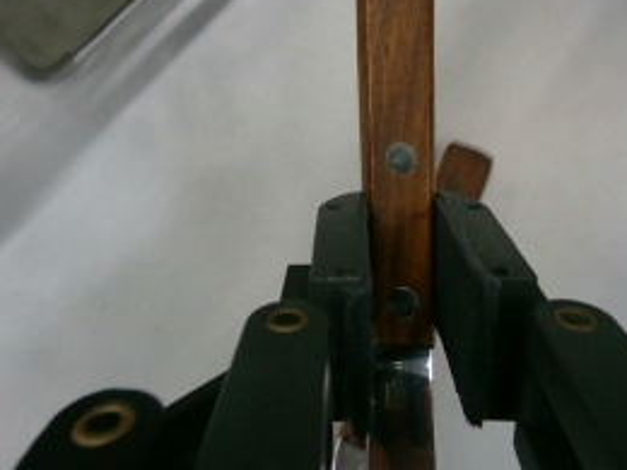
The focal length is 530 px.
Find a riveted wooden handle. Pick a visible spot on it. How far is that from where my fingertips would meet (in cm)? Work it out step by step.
Where the fingertips would meet: pixel (401, 235), depth ≈ 11.4 cm
Riveted wooden handle: pixel (389, 80), depth ≈ 8.6 cm
Ahead = object depth − fingertip depth = 8.6 − 11.4 = -2.8 cm
Right of the fingertips ≈ -0.4 cm
Down from the fingertips ≈ -2.7 cm
Total distance = √(ahead² + right² + down²) = √((-2.8)² + (-0.4)² + (-2.7)²) = 3.9 cm
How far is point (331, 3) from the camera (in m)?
0.191
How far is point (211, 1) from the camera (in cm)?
18.5
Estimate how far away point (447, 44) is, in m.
0.192
